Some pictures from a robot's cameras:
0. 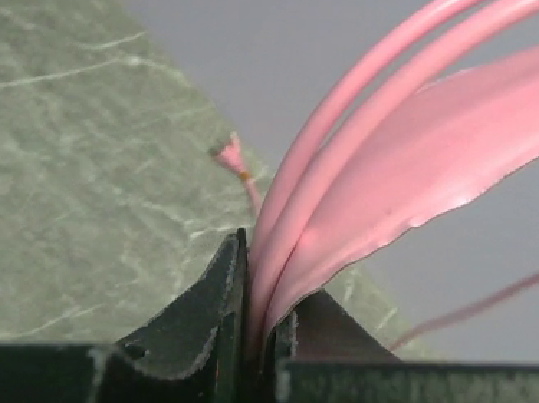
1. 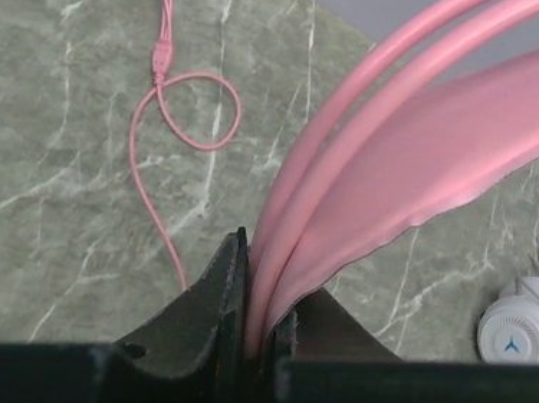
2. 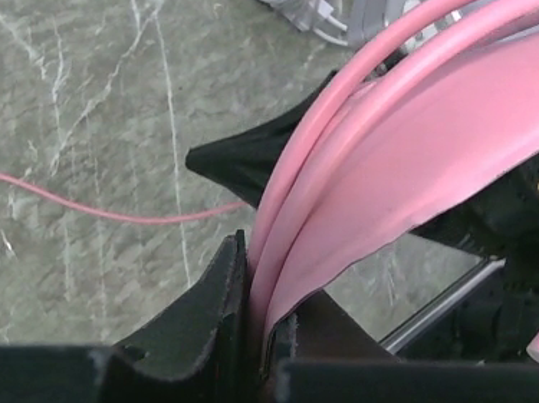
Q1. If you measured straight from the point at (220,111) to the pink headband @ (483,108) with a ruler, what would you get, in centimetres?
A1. 50.2 centimeters

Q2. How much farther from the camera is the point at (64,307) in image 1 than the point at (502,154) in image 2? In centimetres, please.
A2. 30.2 centimeters

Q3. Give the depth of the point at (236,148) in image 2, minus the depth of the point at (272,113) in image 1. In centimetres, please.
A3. -17.6 centimeters

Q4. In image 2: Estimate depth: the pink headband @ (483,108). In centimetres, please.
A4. 9.3 centimeters

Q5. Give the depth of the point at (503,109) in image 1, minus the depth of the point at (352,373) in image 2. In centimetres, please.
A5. 5.4 centimeters

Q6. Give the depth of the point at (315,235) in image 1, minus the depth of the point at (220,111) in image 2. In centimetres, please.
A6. -48.3 centimeters

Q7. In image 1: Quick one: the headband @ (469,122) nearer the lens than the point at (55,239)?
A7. yes

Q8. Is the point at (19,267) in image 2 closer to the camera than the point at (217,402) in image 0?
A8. no

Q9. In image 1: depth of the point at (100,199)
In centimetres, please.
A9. 41.7 centimeters

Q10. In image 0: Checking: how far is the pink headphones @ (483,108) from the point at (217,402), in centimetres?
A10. 6.3 centimeters

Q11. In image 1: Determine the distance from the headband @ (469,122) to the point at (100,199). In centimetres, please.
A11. 36.2 centimeters

